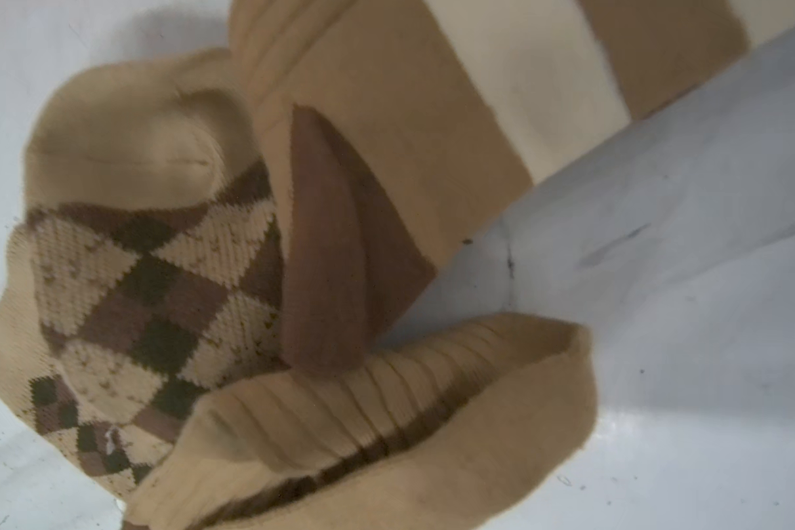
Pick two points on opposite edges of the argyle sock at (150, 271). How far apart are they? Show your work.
Actual span ~ 16.1 cm
Opposite edges: (100, 485), (202, 51)
Span in pixels = sqrt((202 - 100)**2 + (485 - 51)**2) = 446 px
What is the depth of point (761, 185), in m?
0.10
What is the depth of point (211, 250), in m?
0.12
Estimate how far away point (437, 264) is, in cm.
10.4
